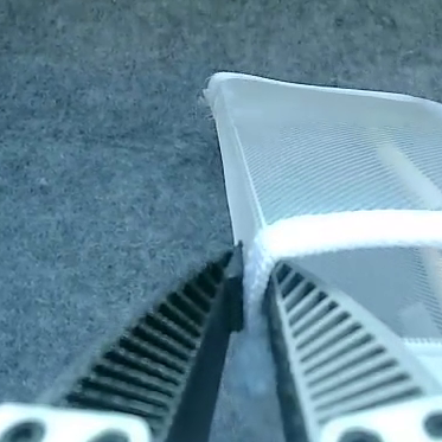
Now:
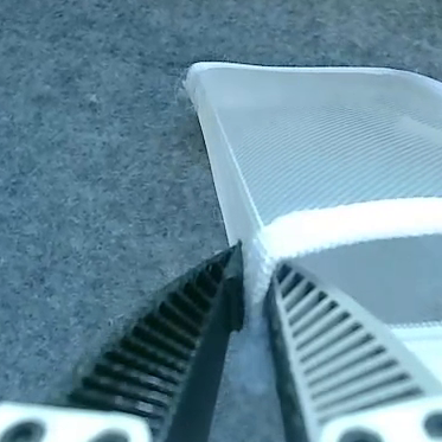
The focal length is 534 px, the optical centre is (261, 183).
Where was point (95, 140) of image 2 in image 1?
[49, 220]
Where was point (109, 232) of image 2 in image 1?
[75, 306]
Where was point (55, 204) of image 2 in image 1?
[19, 288]
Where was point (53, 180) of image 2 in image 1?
[15, 265]
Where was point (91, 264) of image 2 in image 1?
[62, 341]
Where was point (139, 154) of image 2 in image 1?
[93, 226]
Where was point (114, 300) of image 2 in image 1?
hidden
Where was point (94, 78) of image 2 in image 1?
[41, 163]
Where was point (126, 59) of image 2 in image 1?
[69, 140]
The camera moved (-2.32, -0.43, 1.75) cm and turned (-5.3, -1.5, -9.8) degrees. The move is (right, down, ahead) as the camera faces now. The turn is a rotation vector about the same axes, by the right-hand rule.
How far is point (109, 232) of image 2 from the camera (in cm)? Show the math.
Same point in image 1: (75, 306)
Lens distortion: small
Corrected for the turn = (75, 306) rotated by (5.3, 1.5, 9.8) degrees = (79, 223)
Disparity in x = 79 − 109 = -30 px
Pixels from centre = 79 − 261 = -182 px
Depth = (focal length × move right − pixels from centre × move ahead) ÷ disparity = (534 × (-2.32) − (-182) × 1.75) ÷ (-30) = (-1238.88 − (-318.5)) ÷ (-30) = -920.38 ÷ (-30) = 30.7 cm
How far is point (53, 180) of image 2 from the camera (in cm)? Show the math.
Same point in image 1: (15, 265)
Lens distortion: small
Corrected for the turn = (15, 265) rotated by (5.3, 1.5, 9.8) degrees = (27, 174)
Disparity in x = 27 − 53 = -26 px
Pixels from centre = 27 − 261 = -234 px
Depth = (focal length × move right − pixels from centre × move ahead) ÷ disparity = (534 × (-2.32) − (-234) × 1.75) ÷ (-26) = (-1238.88 − (-409.5)) ÷ (-26) = -829.38 ÷ (-26) = 31.9 cm
